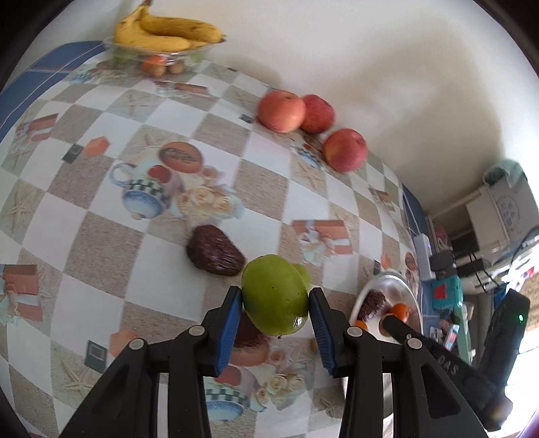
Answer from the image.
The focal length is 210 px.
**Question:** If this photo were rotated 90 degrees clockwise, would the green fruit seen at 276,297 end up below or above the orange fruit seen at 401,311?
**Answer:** Above

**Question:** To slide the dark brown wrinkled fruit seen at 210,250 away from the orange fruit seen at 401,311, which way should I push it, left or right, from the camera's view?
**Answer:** Left

